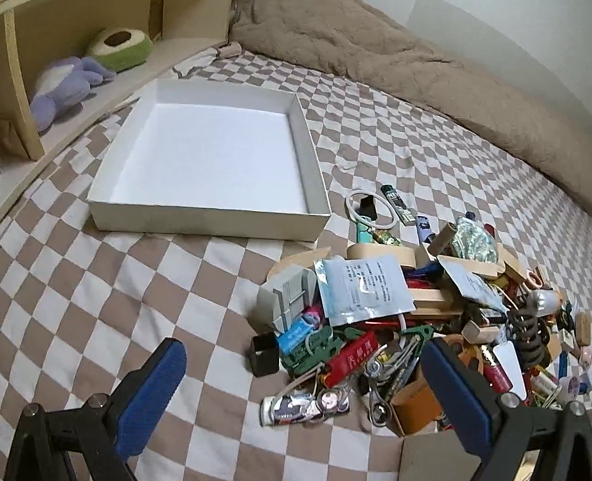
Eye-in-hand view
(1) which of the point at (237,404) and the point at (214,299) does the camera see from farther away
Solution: The point at (214,299) is more distant.
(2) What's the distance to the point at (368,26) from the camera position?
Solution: I'd say 66.9 cm.
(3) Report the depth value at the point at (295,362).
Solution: Depth: 23.6 cm.
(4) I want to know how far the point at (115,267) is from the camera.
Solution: Estimated at 24.4 cm.
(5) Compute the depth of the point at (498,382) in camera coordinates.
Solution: It's roughly 23.2 cm from the lens.
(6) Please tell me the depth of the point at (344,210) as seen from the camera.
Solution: 39.5 cm, roughly.
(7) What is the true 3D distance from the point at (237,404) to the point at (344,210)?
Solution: The distance is about 28.8 cm.
